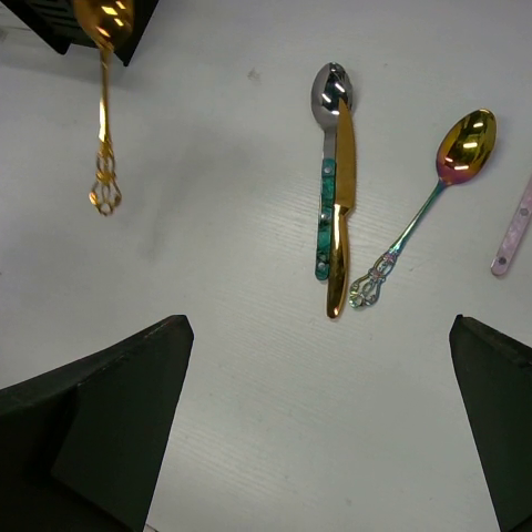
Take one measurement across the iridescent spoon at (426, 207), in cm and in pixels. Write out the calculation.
Actual span ~ 19.9 cm
Endpoints: (360, 307), (490, 112)
Span in the image = sqrt((490 - 360)**2 + (307 - 112)**2) = 234 px
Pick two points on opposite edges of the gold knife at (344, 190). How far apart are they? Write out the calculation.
Actual span ~ 19.9 cm
Endpoints: (337, 316), (349, 110)
Span in the image = sqrt((349 - 337)**2 + (316 - 110)**2) = 206 px
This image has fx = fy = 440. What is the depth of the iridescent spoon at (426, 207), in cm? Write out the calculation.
Distance = focal length * actual span / span in the image = 440 * 19.9 / 234 = 37.4 cm
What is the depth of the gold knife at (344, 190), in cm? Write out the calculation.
Distance = focal length * actual span / span in the image = 440 * 19.9 / 206 = 42.5 cm
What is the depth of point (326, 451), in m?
0.357
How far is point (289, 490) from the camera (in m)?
0.355
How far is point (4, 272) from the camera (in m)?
0.476
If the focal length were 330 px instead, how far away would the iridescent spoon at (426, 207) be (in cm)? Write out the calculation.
Distance = focal length * actual span / span in the image = 330 * 19.9 / 234 = 28.1 cm
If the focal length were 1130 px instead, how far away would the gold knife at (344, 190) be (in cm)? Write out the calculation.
Distance = focal length * actual span / span in the image = 1130 * 19.9 / 206 = 109.2 cm
